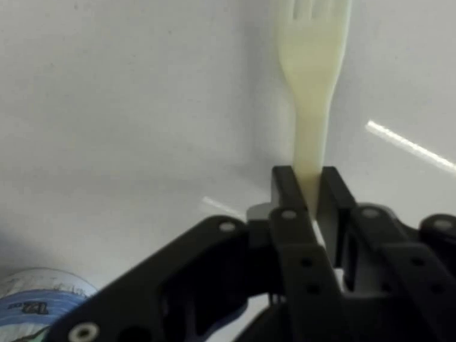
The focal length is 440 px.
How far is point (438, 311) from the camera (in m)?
0.081
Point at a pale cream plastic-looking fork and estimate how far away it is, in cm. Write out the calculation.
Position in the image: (313, 64)
Edge pixels: (279, 62), (340, 68)
Apparent span = sqrt((340 - 279)^2 + (68 - 62)^2) = 61 px
Actual span: about 2.1 cm
Depth = focal length * actual span / apparent span = 440 * 2.1 / 61 = 15.1 cm
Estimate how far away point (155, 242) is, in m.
0.197
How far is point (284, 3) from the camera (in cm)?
15.4
